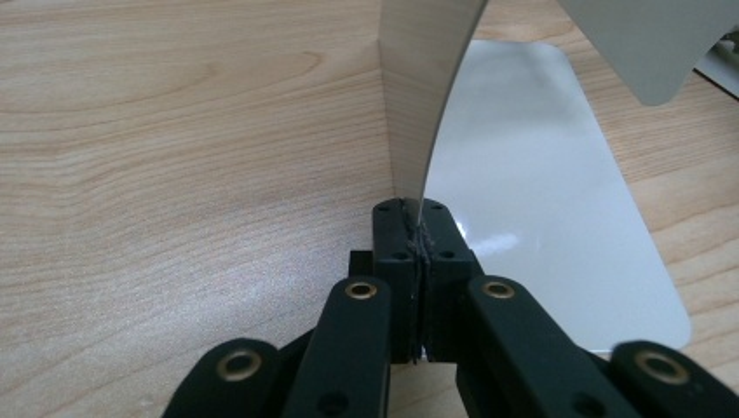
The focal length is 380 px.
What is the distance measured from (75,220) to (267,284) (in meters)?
0.060

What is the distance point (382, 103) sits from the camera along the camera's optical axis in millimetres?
147

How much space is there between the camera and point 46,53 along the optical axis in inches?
5.65

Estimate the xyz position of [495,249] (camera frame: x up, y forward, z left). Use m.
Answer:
(-0.013, 0.118, -0.039)

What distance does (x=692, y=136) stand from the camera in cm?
15.6

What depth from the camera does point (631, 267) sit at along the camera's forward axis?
0.394 ft

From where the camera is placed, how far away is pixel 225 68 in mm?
149

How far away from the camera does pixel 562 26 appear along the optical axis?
18.9 centimetres

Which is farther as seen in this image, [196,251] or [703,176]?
[703,176]

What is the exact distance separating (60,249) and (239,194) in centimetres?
5.0

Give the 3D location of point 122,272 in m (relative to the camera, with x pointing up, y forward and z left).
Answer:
(-0.017, 0.103, 0.068)

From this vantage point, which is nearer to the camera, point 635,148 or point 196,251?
point 196,251

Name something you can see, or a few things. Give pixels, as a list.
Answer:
- rack (654,44)

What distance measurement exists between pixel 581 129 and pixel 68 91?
194 mm

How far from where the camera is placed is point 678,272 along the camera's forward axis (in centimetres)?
12.1

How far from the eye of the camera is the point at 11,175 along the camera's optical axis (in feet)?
0.379

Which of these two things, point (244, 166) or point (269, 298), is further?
point (244, 166)

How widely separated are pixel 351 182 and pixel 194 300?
5.9cm
